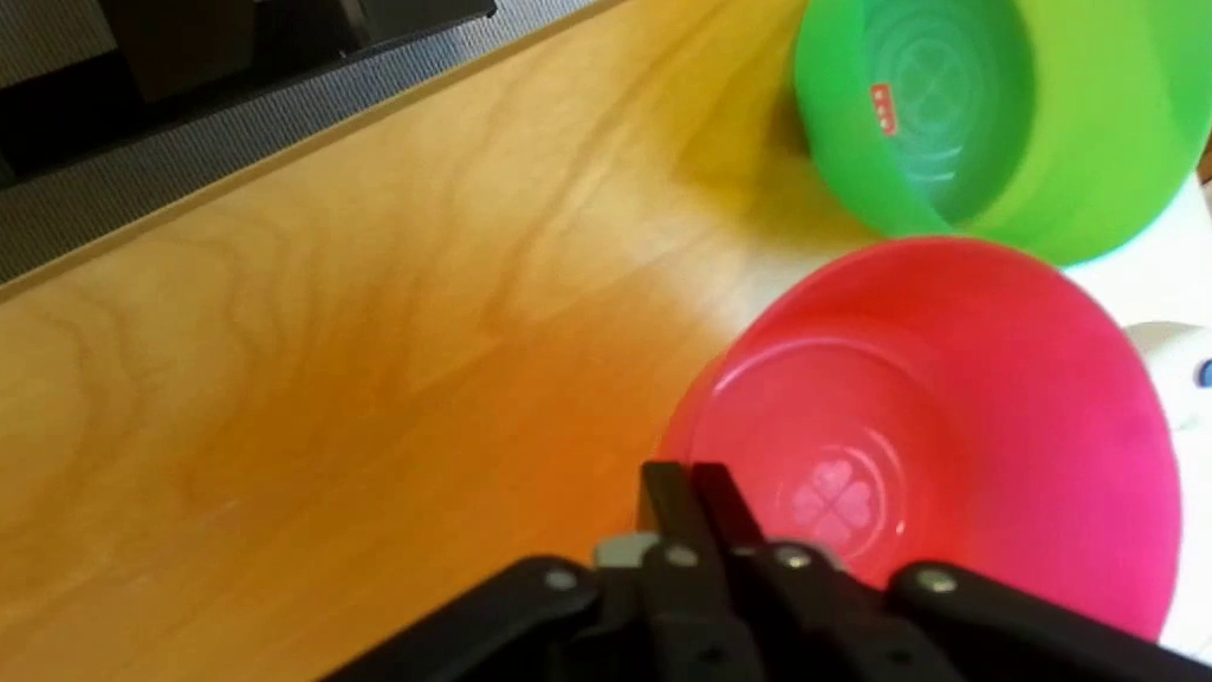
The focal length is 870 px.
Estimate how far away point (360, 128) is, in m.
0.22
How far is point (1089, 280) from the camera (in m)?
0.29
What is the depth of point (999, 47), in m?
0.27
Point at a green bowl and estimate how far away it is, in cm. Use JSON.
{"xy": [1009, 114], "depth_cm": 26.9}
